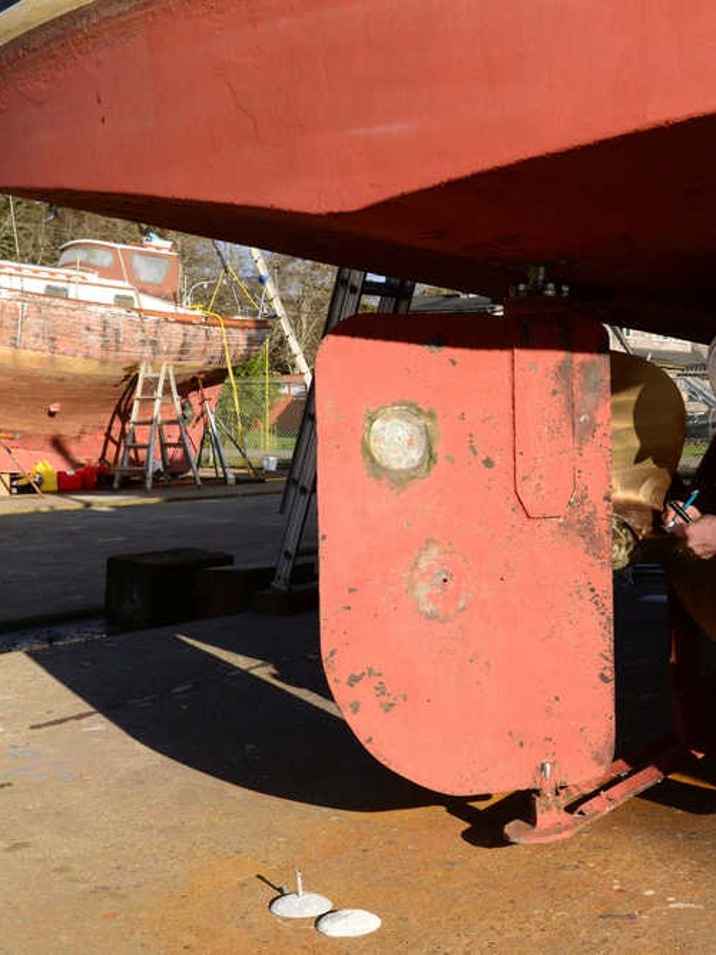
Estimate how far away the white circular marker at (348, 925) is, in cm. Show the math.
Edges: (316, 923), (381, 923)
Real size across the view ≈ 11.6 cm
Size in pixels = 381 - 316 = 65 px
Focal length ≈ 1090 px
Depth = focal length × real size / size in pixels = 1090 × 11.6 / 65 = 194.5 cm
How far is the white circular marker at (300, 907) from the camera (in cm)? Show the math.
Edges: (269, 905), (332, 905)
Real size across the view ≈ 11.6 cm
Size in pixels = 332 - 269 = 63 px
Depth = focal length × real size / size in pixels = 1090 × 11.6 / 63 = 200.7 cm
